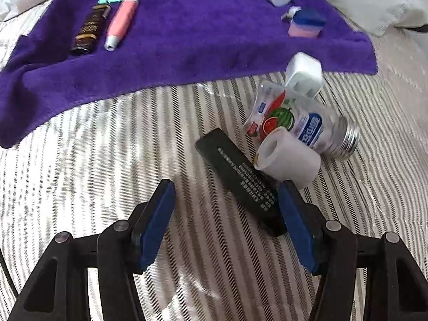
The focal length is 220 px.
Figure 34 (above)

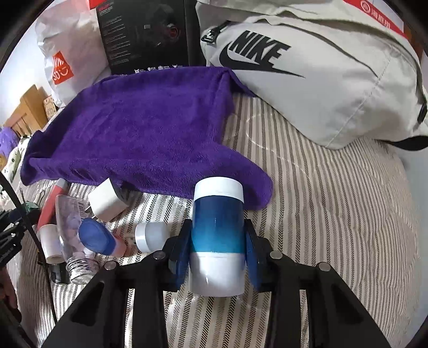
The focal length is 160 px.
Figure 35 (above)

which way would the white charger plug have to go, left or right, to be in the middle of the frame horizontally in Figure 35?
Right.

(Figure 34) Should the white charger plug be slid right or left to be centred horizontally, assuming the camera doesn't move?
Left.

